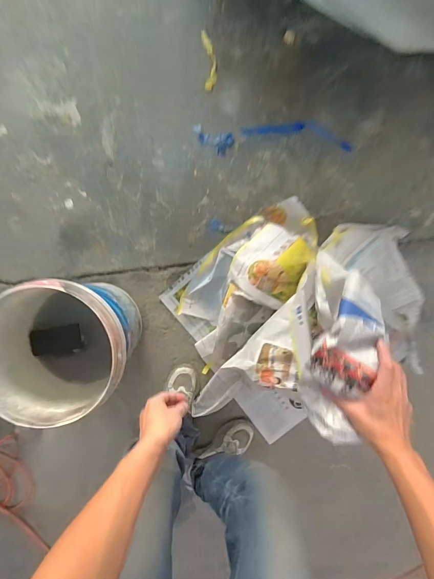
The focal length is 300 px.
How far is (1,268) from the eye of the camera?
37.45 inches

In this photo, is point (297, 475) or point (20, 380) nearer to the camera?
point (20, 380)

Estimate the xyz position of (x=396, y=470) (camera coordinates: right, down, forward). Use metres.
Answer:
(0.238, 0.239, 0.396)

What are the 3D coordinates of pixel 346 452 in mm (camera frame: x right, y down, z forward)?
(476, 600, 1100)

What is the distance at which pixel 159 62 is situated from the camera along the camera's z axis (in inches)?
37.05

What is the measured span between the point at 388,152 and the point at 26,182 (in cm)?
118.0

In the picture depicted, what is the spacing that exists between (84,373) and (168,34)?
106.4cm

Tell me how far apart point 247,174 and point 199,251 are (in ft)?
0.945

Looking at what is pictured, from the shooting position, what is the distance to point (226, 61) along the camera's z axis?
93.0cm

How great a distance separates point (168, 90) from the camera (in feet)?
3.122

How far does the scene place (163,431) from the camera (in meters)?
0.440

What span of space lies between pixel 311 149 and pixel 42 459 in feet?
4.462

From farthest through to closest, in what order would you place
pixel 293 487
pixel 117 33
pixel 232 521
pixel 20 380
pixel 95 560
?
1. pixel 293 487
2. pixel 117 33
3. pixel 20 380
4. pixel 232 521
5. pixel 95 560

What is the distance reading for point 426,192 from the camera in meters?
1.029

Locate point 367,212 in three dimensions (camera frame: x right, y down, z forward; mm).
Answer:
(494, -252, 978)

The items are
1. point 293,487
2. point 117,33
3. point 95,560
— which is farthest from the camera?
point 293,487

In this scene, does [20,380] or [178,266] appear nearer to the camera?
[20,380]

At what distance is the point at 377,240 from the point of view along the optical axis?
802mm

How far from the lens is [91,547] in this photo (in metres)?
0.284

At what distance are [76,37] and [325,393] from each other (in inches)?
47.10

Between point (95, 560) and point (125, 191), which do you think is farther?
point (125, 191)

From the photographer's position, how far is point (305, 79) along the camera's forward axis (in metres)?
0.985

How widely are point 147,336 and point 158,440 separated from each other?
607 millimetres
